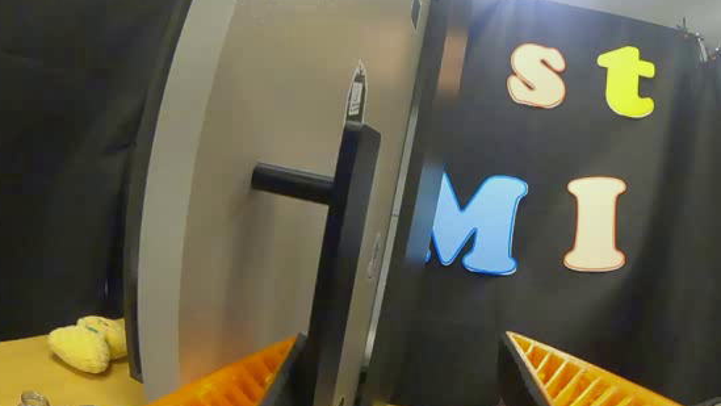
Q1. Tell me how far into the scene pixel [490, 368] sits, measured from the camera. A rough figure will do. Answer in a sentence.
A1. The distance between the lens and pixel [490, 368] is 83cm.

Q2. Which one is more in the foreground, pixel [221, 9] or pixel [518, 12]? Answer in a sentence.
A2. Of pixel [221, 9] and pixel [518, 12], nearest the camera position is pixel [221, 9].

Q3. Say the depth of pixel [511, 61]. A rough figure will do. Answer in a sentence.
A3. The distance from the camera to pixel [511, 61] is 95cm.

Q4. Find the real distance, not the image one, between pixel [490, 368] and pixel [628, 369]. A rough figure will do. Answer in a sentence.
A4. distance from pixel [490, 368] to pixel [628, 369] is roughly 30cm

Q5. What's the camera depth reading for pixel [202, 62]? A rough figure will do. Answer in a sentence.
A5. The distance from the camera to pixel [202, 62] is 9cm.

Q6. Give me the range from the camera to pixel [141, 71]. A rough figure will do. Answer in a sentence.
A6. Measured from the camera, pixel [141, 71] is 74cm away.

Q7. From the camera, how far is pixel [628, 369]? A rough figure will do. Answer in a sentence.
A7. The camera sees pixel [628, 369] at a depth of 70cm.

